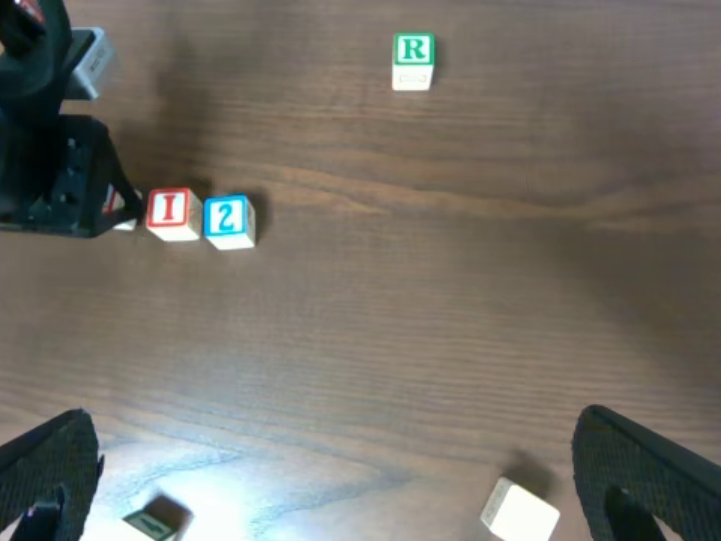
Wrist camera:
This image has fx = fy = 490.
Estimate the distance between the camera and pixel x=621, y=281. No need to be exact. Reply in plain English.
The camera depth at pixel x=621, y=281 is 35 cm.
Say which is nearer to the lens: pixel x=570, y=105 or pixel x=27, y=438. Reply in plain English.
Of pixel x=570, y=105 and pixel x=27, y=438, the one in front from the camera's view is pixel x=27, y=438.
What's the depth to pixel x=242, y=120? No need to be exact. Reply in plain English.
The camera depth at pixel x=242, y=120 is 39 cm.
